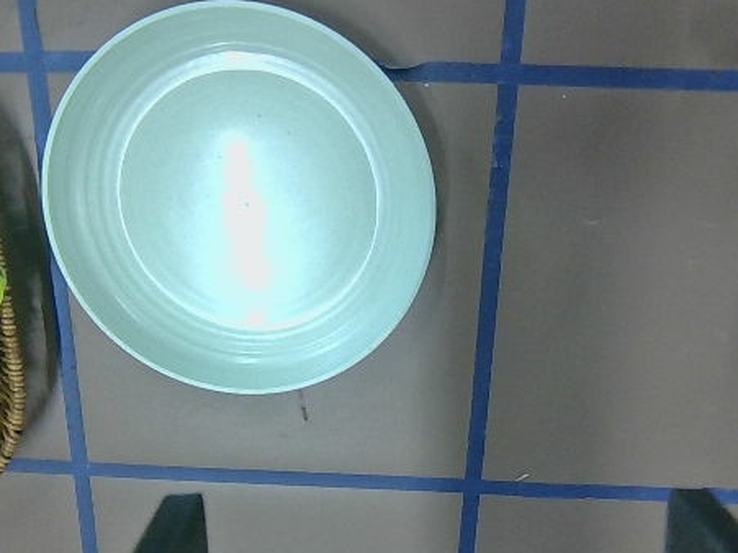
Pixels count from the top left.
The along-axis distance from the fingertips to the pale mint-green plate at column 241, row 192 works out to 25.1 cm.
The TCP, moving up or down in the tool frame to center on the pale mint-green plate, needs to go 5.4 cm up.
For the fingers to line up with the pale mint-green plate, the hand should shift 8.9 cm left.
